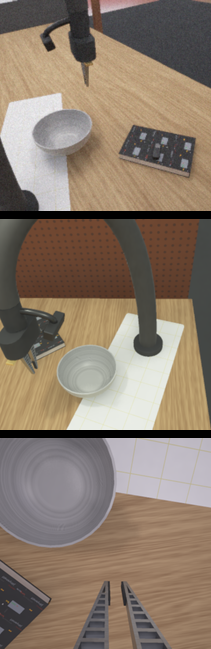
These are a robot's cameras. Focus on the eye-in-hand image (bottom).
the depth at the book seen at (2, 606)?
a) 276mm b) 192mm c) 568mm d) 396mm
Answer: a
Tell me the distance from the viewpoint to the bowl seen at (46, 486).
a) 245mm b) 347mm
Answer: a
what is distance between the book seen at (2, 606) and the bowl seen at (46, 486)
a) 335mm b) 217mm c) 517mm
Answer: b
From the camera, how far is the spot at pixel (158, 543)?
a) 280mm b) 63mm c) 170mm d) 104mm
Answer: a
What's the 3D distance the spot at pixel (126, 563) to the spot at pixel (158, 543)?
a) 67mm b) 126mm c) 238mm
Answer: a
